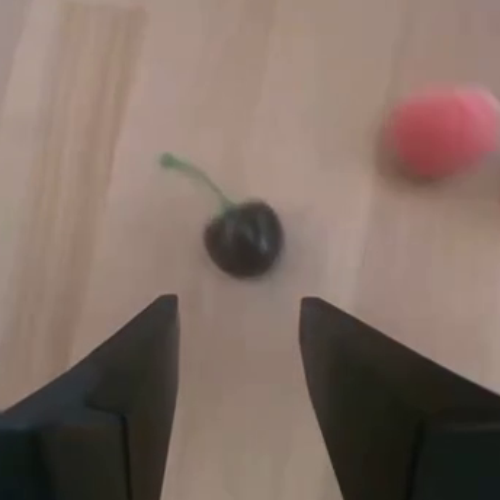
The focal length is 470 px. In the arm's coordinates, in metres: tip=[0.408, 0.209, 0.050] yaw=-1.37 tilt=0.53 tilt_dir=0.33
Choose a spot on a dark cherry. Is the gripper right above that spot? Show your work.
Dark cherry: at (243, 236)
Where the gripper would land: (241, 329)
Offset right in the picture ≈ 0.001 m
Offset up in the picture ≈ 0.028 m
Picture right, in the arm's axes = (cos(yaw), sin(yaw)) = (cos(-1.37), sin(-1.37)) = (0.199, -0.980)
Picture up, in the arm's axes = (-sin(yaw), cos(yaw)) = (0.980, 0.199)
Move = offset right × picture right + offset up × picture up = 0.001 × (0.199, -0.980) + 0.028 × (0.980, 0.199) = (0.028, 0.005) m
Target = tip + move = (0.408, 0.209) + (0.028, 0.005) = (0.436, 0.214) m
Distance to move = √(0.028² + 0.005²) = 0.028 m
Lined up (within 0.02 m)? 0.028 ≥ 0.02, so no
